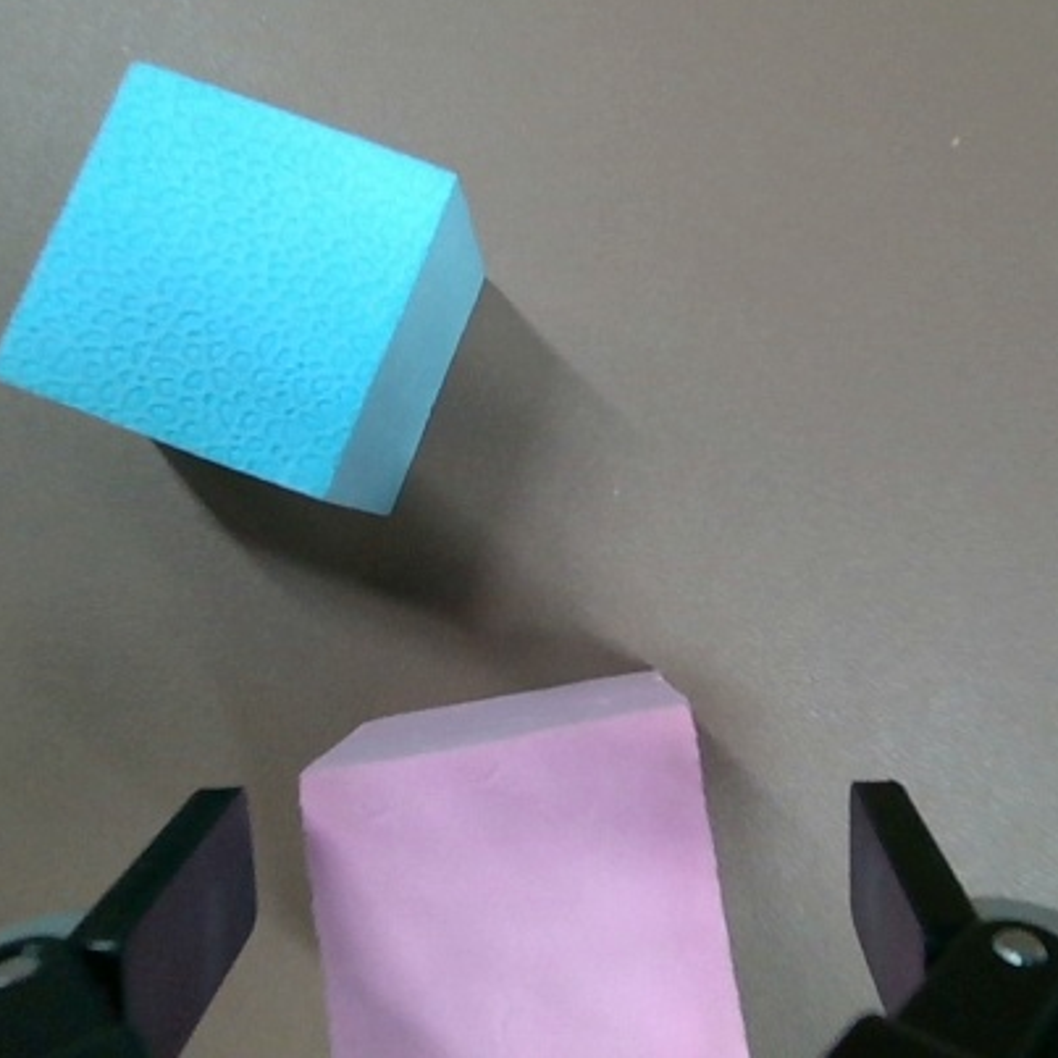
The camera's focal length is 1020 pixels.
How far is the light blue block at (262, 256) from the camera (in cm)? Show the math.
Real size: about 5.7 cm
Edge pixels: (189, 449), (313, 123)
Size in pixels = sqrt((313 - 189)^2 + (449 - 123)^2) = 349 px
Depth = focal length * real size / size in pixels = 1020 * 5.7 / 349 = 16.7 cm
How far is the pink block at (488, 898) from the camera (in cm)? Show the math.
Real size: about 6.1 cm
Edge pixels: (318, 926), (715, 861)
Size in pixels = sqrt((715 - 318)^2 + (926 - 861)^2) = 402 px
Depth = focal length * real size / size in pixels = 1020 * 6.1 / 402 = 15.5 cm
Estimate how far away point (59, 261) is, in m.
0.164
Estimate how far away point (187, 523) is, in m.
0.219
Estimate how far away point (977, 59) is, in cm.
24.2
